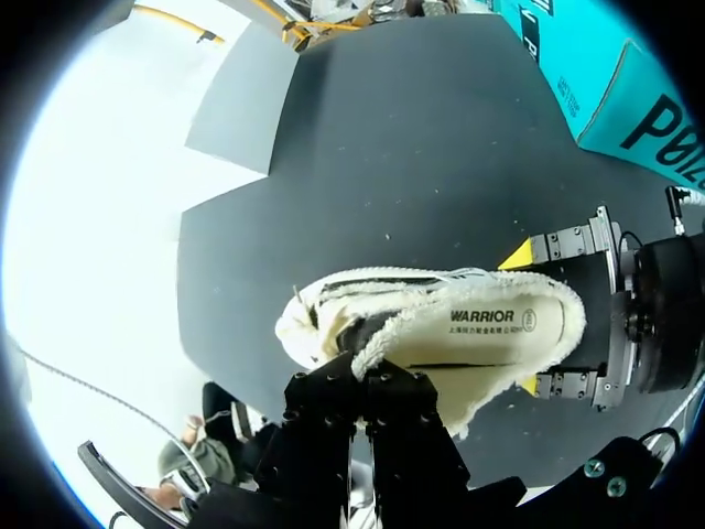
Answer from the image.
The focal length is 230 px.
far object the spot at (386,74) vs the spot at (548,268) - the spot at (386,74)
the spot at (273,304)-to-spot at (232,204) depth gap - 5.3 cm
front-most of the spot at (443,142), the spot at (351,96) - the spot at (443,142)
the spot at (242,375) camera depth - 33.1 cm
